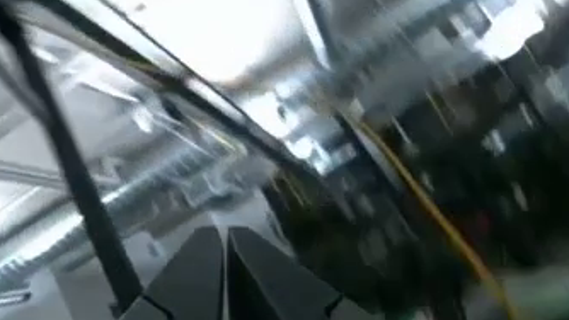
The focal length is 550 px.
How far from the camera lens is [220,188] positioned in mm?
5366

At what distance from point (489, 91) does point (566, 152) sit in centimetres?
77.9

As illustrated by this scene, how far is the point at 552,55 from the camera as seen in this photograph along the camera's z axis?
16.759ft

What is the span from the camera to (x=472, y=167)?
5213mm

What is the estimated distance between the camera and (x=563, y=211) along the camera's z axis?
502.6 centimetres

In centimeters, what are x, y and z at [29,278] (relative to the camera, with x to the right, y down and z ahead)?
(-239.6, 112.5, 482.4)

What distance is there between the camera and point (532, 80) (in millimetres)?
5162

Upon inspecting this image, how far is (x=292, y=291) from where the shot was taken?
0.256 feet

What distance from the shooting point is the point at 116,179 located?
201.20 inches

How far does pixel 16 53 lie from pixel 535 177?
492.9 cm

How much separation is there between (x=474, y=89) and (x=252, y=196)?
221.8 cm

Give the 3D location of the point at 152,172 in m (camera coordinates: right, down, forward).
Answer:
(-1.304, 0.126, 5.250)

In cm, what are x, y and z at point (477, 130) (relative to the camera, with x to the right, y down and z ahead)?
(165.4, -26.6, 523.6)

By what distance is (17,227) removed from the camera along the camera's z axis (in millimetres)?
4759

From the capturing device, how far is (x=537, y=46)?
5148mm
